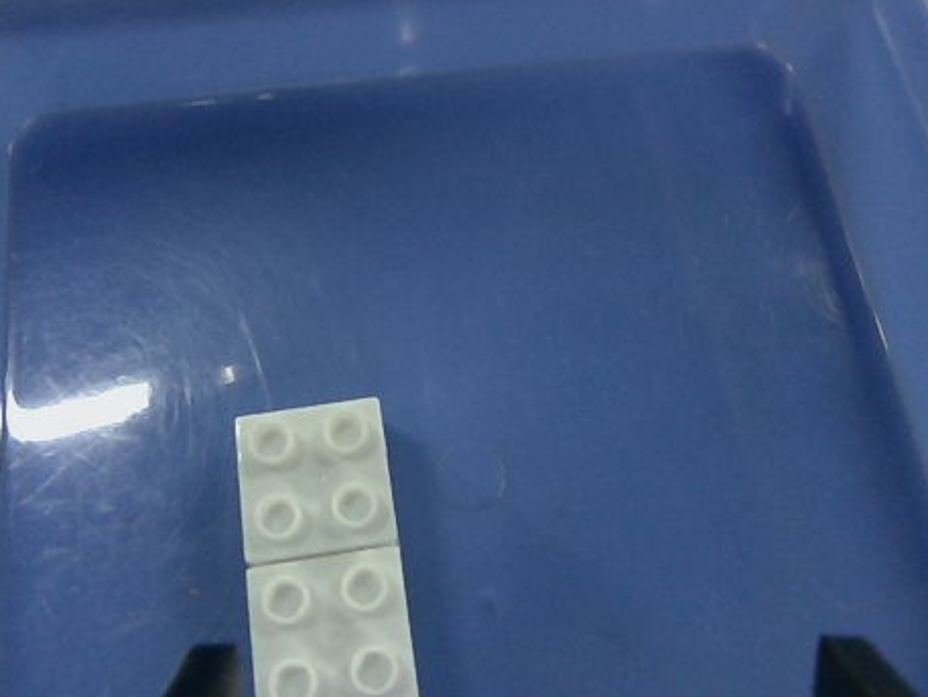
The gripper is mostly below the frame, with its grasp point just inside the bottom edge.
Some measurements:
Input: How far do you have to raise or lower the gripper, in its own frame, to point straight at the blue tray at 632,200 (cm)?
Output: up: 8.0 cm
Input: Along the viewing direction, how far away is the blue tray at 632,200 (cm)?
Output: roughly 25.3 cm
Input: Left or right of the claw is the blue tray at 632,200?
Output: right
